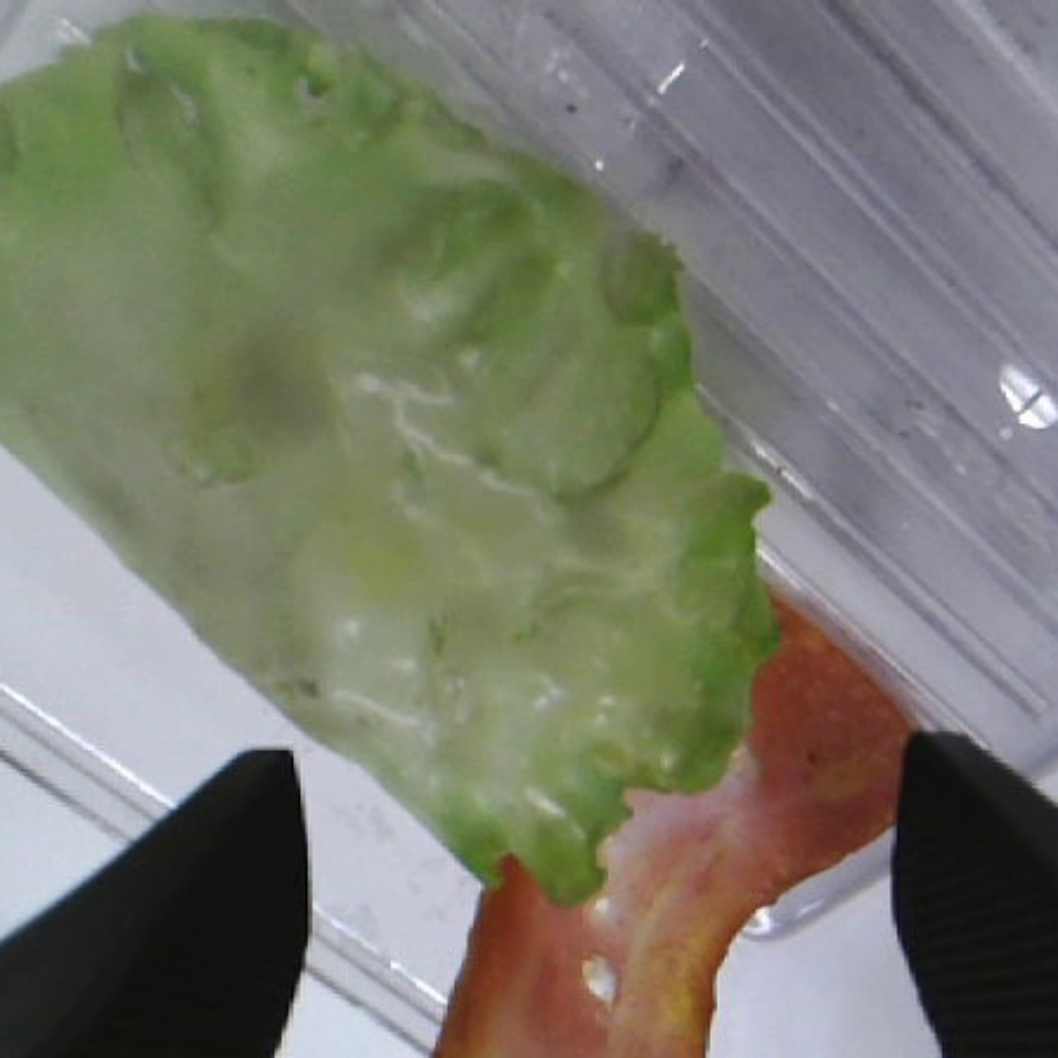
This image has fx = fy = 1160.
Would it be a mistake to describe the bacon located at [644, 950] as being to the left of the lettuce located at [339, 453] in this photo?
Yes.
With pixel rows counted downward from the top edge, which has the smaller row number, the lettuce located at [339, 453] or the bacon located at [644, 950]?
The lettuce.
